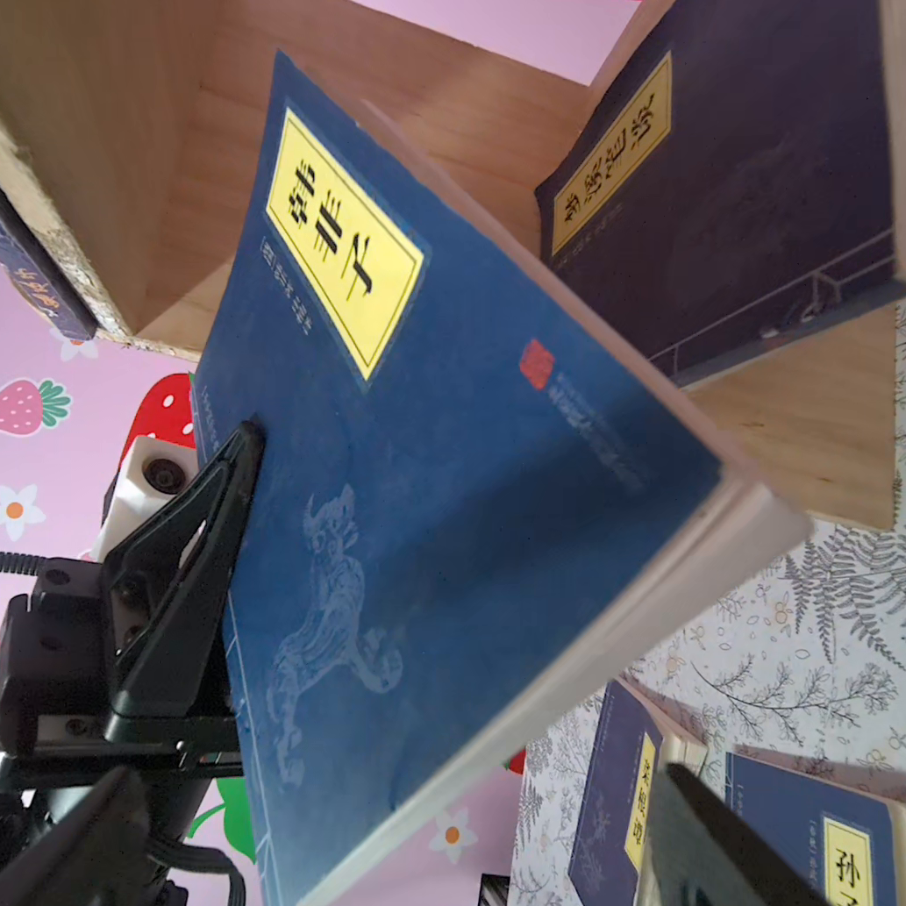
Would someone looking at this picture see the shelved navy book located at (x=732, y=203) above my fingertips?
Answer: yes
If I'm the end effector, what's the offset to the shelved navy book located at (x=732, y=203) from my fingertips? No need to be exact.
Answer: 9 centimeters to the right / 8 centimeters up / 12 centimeters forward
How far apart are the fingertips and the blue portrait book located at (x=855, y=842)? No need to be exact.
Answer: approx. 34 centimeters
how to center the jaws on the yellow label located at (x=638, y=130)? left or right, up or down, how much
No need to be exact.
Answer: 9 centimeters to the right / 10 centimeters up
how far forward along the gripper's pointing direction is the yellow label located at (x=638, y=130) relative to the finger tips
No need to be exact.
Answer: approx. 20 centimeters
